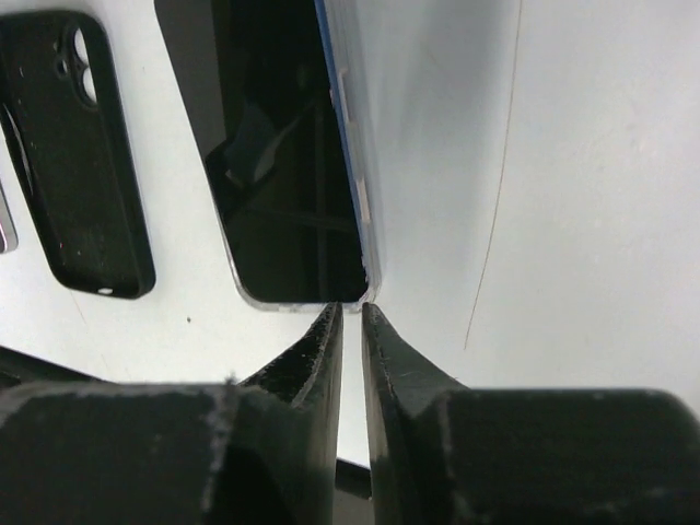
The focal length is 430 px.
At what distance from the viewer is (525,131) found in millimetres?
160

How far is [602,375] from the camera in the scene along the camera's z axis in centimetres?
18.0

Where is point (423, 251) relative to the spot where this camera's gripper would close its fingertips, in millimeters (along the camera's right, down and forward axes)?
(34, -20, 40)

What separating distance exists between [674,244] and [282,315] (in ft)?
0.58

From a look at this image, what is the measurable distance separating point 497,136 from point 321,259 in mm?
90

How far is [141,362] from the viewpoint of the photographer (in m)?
0.28

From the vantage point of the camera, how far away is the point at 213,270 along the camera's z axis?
23.6 centimetres

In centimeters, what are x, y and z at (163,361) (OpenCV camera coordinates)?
(-12.1, 6.8, 27.6)

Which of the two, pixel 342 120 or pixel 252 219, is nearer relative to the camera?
pixel 342 120

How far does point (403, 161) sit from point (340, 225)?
0.124 ft

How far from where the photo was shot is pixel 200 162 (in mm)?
215

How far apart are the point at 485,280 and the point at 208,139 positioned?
136 millimetres

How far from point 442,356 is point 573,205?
0.09 m

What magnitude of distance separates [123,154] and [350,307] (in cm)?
14.4

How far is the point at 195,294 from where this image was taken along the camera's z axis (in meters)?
0.25

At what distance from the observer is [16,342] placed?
33.0 cm

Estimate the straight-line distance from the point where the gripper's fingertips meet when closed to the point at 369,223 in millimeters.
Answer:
53

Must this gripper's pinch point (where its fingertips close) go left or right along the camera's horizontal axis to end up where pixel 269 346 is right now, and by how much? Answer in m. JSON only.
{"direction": "left", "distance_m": 0.044}

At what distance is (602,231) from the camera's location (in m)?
0.16

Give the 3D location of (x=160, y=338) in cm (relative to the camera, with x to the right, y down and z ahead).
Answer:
(-12.0, 5.1, 27.0)

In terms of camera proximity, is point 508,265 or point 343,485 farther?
point 343,485

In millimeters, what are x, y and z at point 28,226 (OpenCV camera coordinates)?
(-211, -20, 279)

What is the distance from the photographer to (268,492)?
4.8 centimetres

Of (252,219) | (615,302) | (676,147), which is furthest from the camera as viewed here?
(252,219)

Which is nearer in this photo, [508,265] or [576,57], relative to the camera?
[576,57]

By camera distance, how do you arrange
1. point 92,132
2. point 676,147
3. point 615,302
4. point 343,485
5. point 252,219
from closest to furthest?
point 676,147, point 615,302, point 252,219, point 92,132, point 343,485

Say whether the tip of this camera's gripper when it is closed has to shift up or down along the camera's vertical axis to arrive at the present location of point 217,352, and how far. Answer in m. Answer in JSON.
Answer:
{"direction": "down", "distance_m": 0.040}
